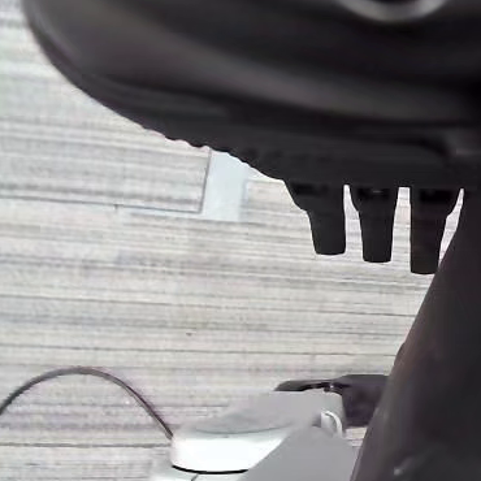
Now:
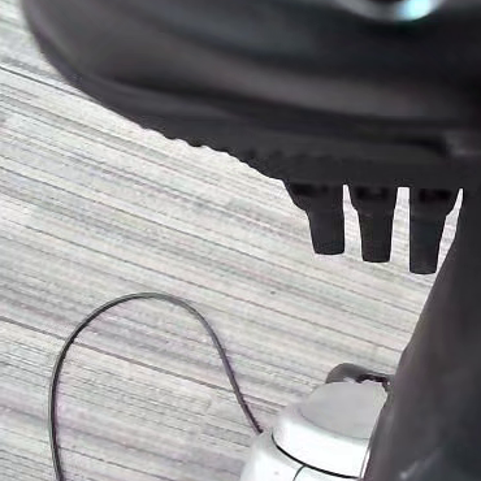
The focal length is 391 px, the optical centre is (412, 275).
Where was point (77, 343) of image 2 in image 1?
hidden
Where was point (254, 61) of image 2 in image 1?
on the gripper
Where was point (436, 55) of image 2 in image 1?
on the gripper
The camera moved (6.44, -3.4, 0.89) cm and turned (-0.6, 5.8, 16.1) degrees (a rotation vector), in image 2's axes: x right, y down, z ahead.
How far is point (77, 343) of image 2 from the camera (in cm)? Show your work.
Same point in image 1: hidden, so can't triangulate
Estimated depth ~ 72.3 cm
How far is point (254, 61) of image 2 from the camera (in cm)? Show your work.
Same point in image 1: it moves with the camera, so can't triangulate
Estimated depth ~ 4.5 cm
